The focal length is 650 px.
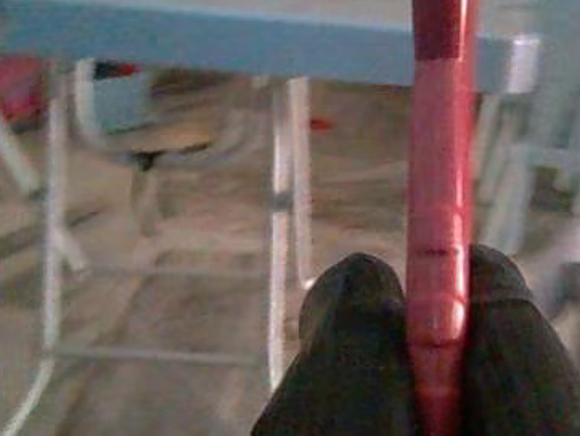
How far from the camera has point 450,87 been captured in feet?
0.238

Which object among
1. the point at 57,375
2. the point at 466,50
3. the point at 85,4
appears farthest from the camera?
the point at 57,375

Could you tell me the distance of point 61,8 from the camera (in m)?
0.420

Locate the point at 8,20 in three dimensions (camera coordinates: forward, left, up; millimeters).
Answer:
(428, 172, 122)

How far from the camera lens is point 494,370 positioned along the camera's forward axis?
0.064 meters

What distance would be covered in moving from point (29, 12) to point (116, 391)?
2.602ft

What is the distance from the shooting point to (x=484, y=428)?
2.37 inches

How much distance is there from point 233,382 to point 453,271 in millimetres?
1079

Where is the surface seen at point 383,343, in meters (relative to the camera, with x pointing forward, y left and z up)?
(0.067, -0.010, -0.013)

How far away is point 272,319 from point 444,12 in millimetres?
898

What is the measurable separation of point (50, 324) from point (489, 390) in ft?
3.322

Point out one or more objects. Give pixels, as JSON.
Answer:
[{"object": "hanger", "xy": [439, 95]}]

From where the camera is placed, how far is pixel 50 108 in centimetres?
98.9

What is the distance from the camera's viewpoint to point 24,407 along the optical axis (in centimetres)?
97.7

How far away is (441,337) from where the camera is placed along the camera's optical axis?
0.221ft

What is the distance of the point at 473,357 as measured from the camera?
0.067 metres

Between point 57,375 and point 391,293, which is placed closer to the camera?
point 391,293

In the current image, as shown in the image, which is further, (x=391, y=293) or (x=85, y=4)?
(x=85, y=4)
